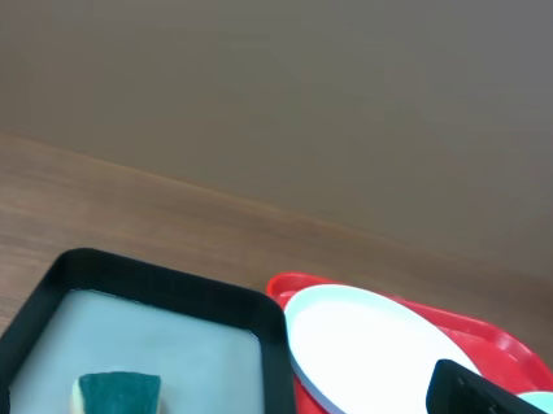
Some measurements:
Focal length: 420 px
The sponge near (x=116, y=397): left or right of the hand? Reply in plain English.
In the photo, the sponge near (x=116, y=397) is found to the left of the gripper.
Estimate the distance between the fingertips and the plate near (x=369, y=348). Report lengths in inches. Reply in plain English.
From the fingertips, the distance to the plate near (x=369, y=348) comes to 13.3 inches.
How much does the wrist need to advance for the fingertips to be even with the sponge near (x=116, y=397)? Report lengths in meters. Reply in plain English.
The forward distance from the fingertips along the tool axis to the sponge near (x=116, y=397) is 0.106 meters.
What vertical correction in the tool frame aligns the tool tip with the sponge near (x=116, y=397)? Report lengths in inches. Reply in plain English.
The up/down move of the end effector in its own frame that lines it up with the sponge near (x=116, y=397) is 4.7 inches down.
